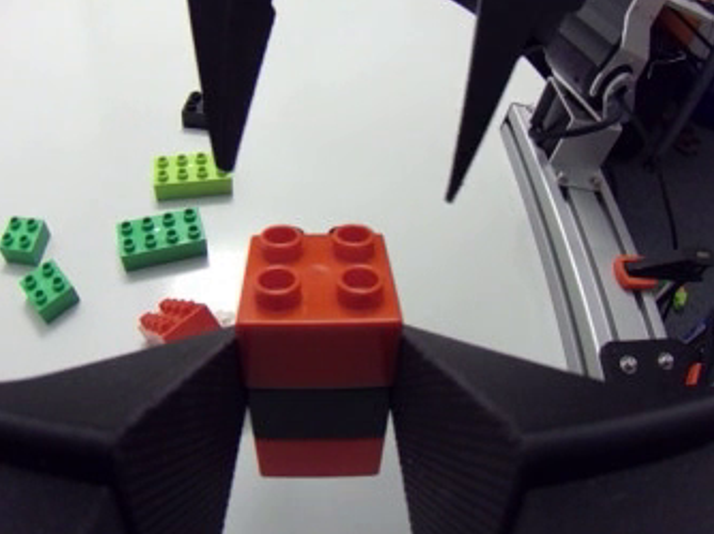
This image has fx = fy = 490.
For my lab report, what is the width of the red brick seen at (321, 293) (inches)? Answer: Best guess: 1.2 in.
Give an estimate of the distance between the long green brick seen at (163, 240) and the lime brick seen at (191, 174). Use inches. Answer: It comes to 2.7 in.
